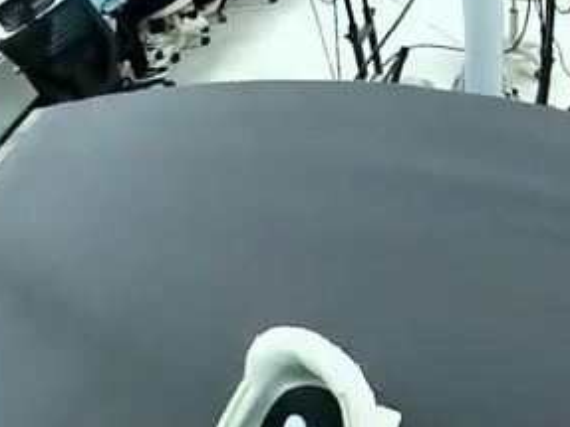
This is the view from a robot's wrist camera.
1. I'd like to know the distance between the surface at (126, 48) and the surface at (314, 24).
1.17 m
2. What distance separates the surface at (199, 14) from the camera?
2.82 m
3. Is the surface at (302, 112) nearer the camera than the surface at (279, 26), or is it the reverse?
The surface at (302, 112)
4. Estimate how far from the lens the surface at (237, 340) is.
0.31 m
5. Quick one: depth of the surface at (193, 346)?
0.32 m
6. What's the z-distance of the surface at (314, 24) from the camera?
2.44 m
